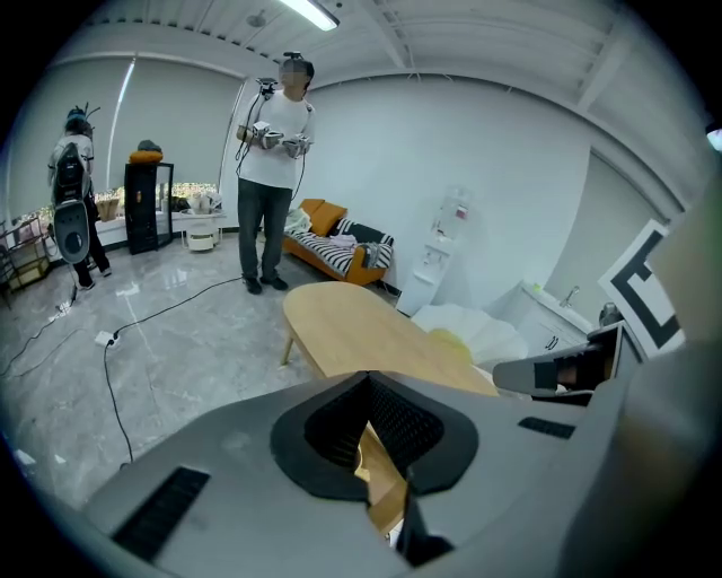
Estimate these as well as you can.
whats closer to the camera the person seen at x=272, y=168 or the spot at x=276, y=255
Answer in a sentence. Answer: Looking at the person seen at x=272, y=168 and the spot at x=276, y=255, what sits nearer the lens is the person seen at x=272, y=168.
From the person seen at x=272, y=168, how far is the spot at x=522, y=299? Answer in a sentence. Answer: Taking depth into account, the person seen at x=272, y=168 and the spot at x=522, y=299 are 2.2 m apart.
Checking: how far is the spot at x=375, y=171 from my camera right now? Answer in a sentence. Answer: As far as I can tell, the spot at x=375, y=171 is 1.7 m from the camera.
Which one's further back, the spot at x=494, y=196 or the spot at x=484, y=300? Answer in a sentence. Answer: Between the spot at x=494, y=196 and the spot at x=484, y=300, the more distant from the lens is the spot at x=484, y=300.
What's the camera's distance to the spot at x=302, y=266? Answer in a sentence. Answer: As far as I can tell, the spot at x=302, y=266 is 2.0 m from the camera.
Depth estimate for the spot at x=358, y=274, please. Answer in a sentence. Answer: Relative to the camera, the spot at x=358, y=274 sits at a depth of 1.5 m.
